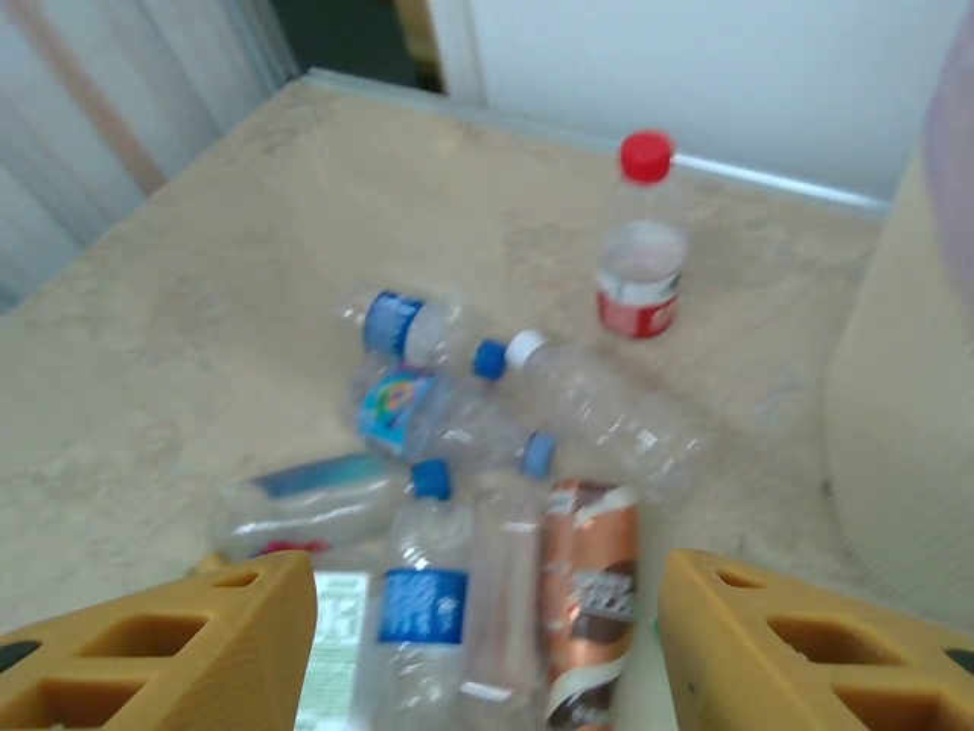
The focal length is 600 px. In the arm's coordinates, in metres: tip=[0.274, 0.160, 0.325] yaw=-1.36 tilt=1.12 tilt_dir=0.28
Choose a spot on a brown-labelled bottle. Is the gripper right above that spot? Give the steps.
Brown-labelled bottle: at (586, 585)
Going straight down, the gripper lands: below the image
Error right in the image ≈ 0.019 m
Error up in the image ≈ 0.073 m
Image right, in the arm's axes = (cos(yaw), sin(yaw)) = (cos(-1.36), sin(-1.36)) = (0.209, -0.978)
Image up, in the arm's axes = (-sin(yaw), cos(yaw)) = (0.978, 0.209)
Move = error right * image right + error up * image up = 0.019 * (0.209, -0.978) + 0.073 * (0.978, 0.209) = (0.075, -0.003) m
Goal = tip + move = (0.274, 0.160) + (0.075, -0.003) = (0.349, 0.157) m
Distance to move = sqrt(0.075^2 + (-0.003)^2) = 0.075 m
Lined up (within 0.02 m)? 0.075 >= 0.02, so no
